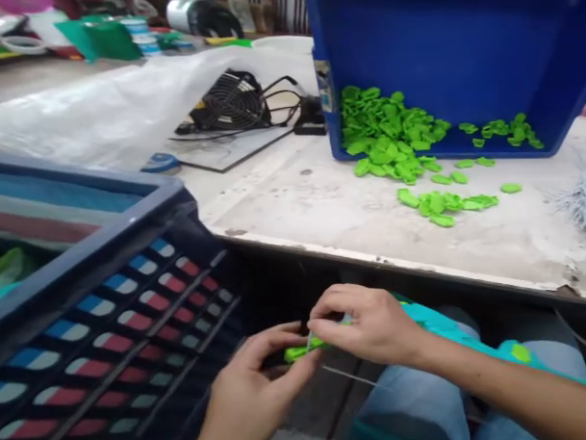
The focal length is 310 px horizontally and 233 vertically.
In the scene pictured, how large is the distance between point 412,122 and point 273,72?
303 millimetres

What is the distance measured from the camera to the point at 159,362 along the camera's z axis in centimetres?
47.0

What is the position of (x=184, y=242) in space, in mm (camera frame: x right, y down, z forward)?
(-119, 37, 451)

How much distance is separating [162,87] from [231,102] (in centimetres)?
11.7

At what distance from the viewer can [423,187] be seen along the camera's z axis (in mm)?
504

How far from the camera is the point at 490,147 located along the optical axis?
0.555 m

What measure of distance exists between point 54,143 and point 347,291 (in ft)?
2.121

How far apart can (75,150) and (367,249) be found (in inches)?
19.94

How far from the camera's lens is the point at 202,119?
2.470ft

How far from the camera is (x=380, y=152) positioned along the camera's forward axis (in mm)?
560

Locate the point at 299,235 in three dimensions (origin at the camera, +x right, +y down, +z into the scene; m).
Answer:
(0.014, 0.030, 0.484)

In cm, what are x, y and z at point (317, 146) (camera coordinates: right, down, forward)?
(5.7, -20.2, 66.8)

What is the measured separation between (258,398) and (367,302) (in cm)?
12.0

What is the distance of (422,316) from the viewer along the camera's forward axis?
382 mm

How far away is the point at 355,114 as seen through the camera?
633 millimetres

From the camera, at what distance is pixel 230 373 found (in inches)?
10.98

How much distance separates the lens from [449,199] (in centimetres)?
44.2
